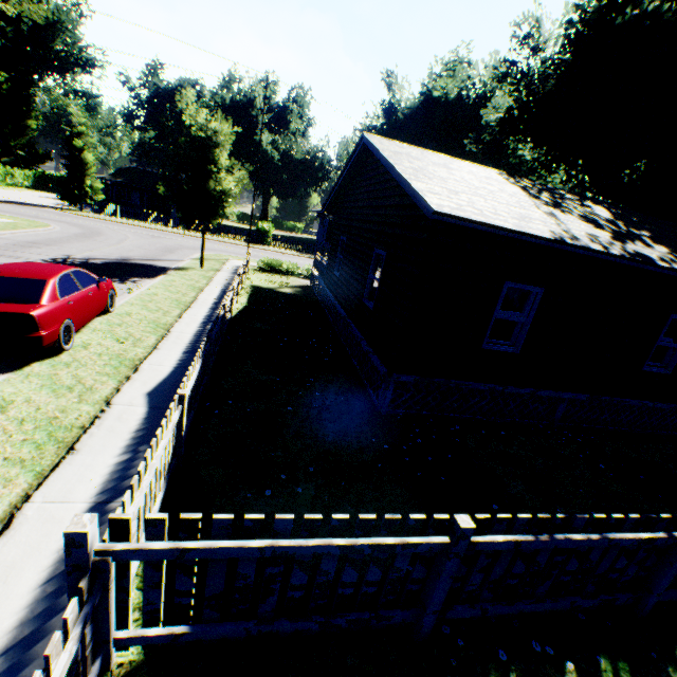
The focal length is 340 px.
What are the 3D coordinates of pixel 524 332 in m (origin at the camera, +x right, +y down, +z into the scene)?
(4.38, -0.14, 7.98)

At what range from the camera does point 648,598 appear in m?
4.23

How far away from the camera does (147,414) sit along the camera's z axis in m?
6.12

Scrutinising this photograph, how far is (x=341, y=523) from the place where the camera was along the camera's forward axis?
294cm

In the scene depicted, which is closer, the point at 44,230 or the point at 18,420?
the point at 18,420

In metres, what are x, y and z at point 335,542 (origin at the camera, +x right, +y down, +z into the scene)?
(-0.02, 1.78, 2.96)

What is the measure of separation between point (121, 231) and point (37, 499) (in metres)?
28.8

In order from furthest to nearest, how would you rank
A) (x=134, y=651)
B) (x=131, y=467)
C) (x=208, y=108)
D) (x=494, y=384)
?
(x=208, y=108), (x=494, y=384), (x=131, y=467), (x=134, y=651)

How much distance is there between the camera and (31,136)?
49.9 meters

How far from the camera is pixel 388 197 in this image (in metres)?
9.19

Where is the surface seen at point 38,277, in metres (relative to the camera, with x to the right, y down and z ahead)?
(-6.44, -1.31, 7.27)

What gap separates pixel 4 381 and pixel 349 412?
21.7 ft

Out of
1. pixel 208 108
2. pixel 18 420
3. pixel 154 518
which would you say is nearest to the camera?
pixel 154 518

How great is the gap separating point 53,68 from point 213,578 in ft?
250

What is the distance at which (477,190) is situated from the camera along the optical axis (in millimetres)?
7582

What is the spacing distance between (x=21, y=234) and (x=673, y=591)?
27.7 meters

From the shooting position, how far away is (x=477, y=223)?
5.52m

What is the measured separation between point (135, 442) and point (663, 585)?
7.46m

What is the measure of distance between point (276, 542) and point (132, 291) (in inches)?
517

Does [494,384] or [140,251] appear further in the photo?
[140,251]

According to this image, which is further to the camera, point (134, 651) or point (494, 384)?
point (494, 384)

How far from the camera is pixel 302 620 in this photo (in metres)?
3.24

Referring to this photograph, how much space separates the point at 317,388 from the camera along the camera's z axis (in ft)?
28.1
